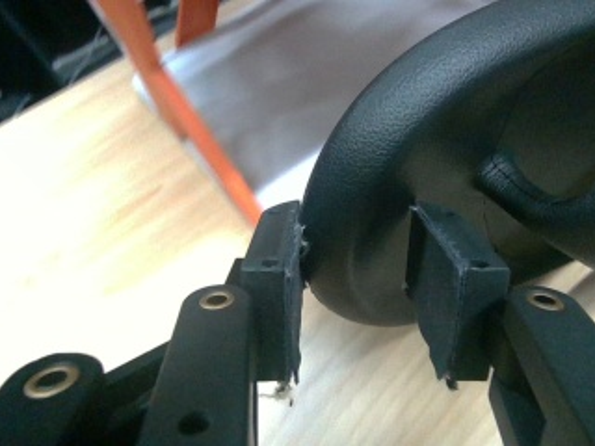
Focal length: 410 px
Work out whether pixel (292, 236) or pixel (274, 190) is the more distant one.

pixel (274, 190)

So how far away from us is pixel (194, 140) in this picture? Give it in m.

approximately 0.194 meters

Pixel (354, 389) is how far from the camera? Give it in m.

approximately 0.158 meters

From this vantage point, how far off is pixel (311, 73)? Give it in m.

approximately 0.281 meters

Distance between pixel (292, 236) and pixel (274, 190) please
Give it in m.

approximately 0.133 meters

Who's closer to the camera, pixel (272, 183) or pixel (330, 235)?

pixel (330, 235)

